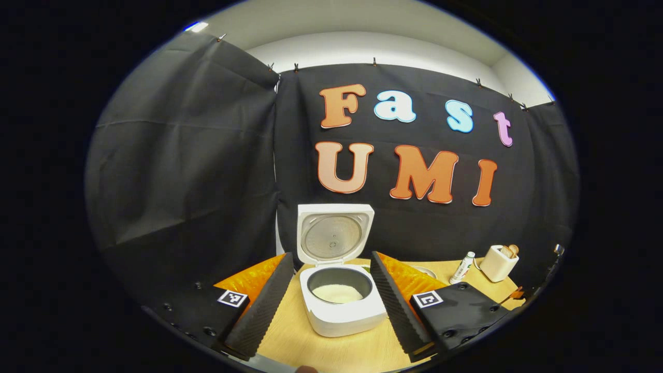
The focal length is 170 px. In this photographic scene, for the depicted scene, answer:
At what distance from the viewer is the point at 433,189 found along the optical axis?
752mm

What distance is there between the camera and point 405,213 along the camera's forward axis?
808mm

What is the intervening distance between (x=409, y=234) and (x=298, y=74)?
138.1 cm

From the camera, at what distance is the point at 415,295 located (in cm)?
6.5

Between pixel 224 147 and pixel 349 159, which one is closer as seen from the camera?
pixel 224 147

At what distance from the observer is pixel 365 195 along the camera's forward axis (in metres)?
0.867

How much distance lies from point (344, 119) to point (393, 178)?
45.4cm

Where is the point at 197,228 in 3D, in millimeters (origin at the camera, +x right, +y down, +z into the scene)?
(-551, 190, 485)

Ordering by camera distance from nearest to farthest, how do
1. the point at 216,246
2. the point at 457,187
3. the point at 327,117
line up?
the point at 216,246, the point at 457,187, the point at 327,117

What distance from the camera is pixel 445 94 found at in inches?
25.84

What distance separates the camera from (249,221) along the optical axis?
80.7 cm

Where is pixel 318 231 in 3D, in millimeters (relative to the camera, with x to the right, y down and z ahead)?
(-43, 142, 456)

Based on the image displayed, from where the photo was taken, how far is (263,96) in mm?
837

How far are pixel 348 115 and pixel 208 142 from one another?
73.2 cm

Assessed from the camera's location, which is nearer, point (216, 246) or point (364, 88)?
point (216, 246)

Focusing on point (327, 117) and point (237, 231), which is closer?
point (237, 231)

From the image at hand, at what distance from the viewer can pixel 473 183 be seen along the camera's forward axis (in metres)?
0.671

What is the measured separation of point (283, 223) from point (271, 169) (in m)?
0.420

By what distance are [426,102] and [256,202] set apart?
1.156m

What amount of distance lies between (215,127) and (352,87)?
784mm

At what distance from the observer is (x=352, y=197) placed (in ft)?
2.922

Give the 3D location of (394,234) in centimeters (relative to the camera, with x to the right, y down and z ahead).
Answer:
(33.7, 29.4, 83.6)

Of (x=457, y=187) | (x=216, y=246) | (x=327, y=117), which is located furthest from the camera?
(x=327, y=117)
